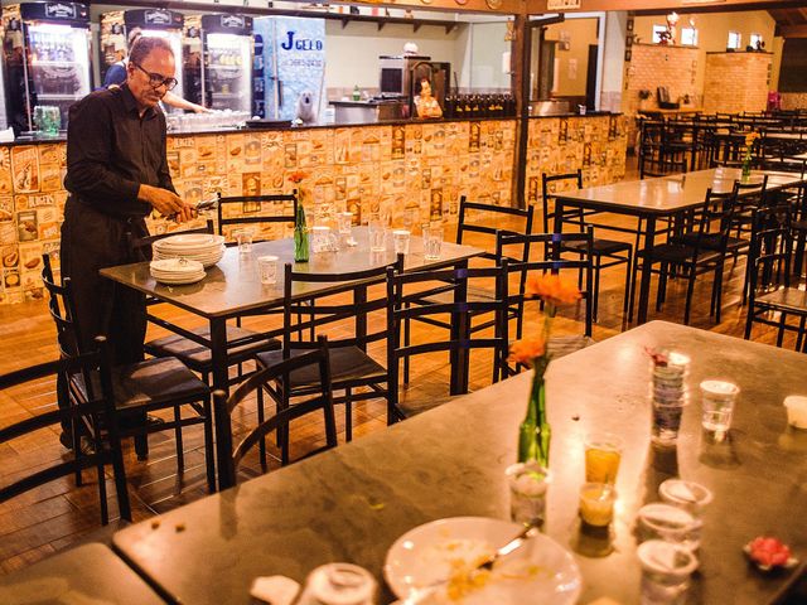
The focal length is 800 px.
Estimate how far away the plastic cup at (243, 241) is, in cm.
368.6
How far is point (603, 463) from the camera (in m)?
1.71
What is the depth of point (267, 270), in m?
3.19
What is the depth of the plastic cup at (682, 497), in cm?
159.3
